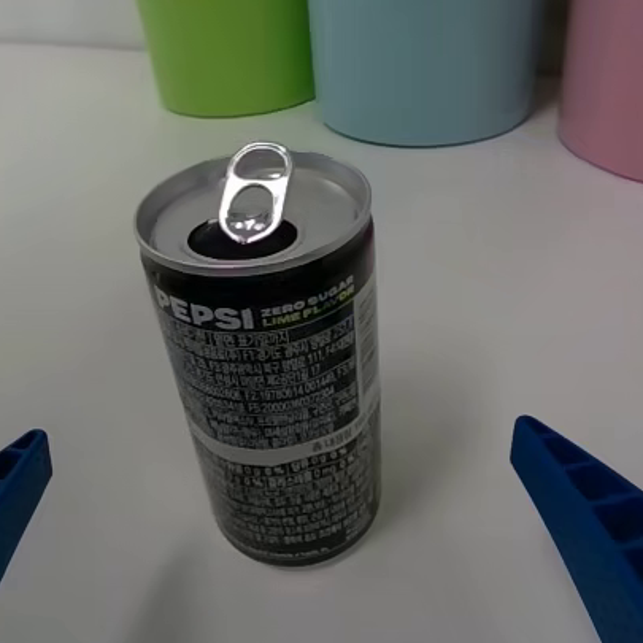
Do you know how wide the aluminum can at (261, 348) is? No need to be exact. 0.05 m
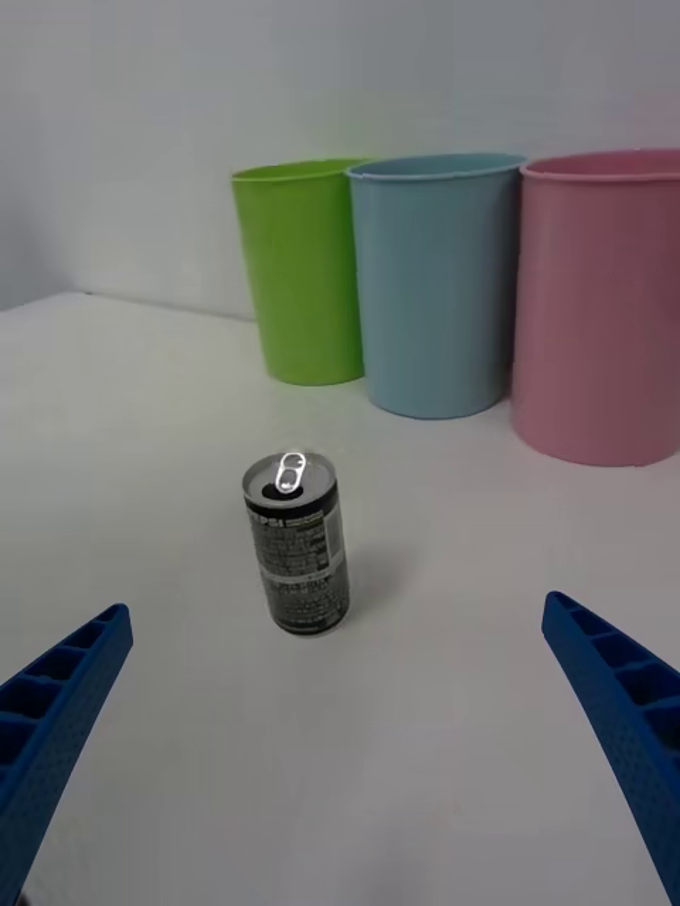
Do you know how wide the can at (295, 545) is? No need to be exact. 0.05 m
